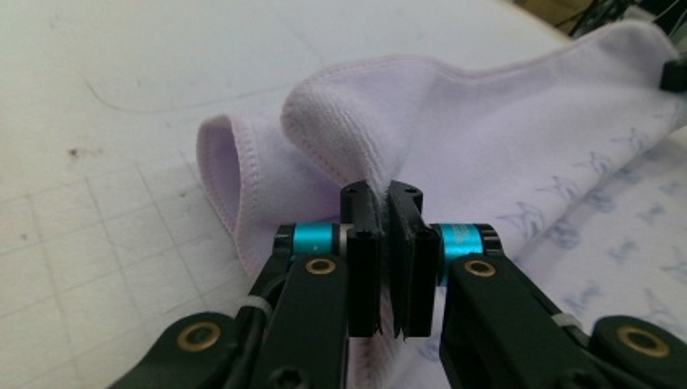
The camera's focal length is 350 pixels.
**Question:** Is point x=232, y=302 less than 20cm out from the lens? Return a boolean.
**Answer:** true

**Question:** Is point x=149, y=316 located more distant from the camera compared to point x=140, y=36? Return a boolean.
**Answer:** false

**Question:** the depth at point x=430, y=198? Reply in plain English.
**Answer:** Its depth is about 16.2cm.

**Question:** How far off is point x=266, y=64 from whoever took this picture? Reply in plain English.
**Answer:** The depth is 23.6cm.

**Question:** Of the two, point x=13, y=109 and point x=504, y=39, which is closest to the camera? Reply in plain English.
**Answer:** That would be point x=13, y=109.

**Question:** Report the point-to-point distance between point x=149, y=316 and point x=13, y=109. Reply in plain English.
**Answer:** About 12.6cm, straight-line.

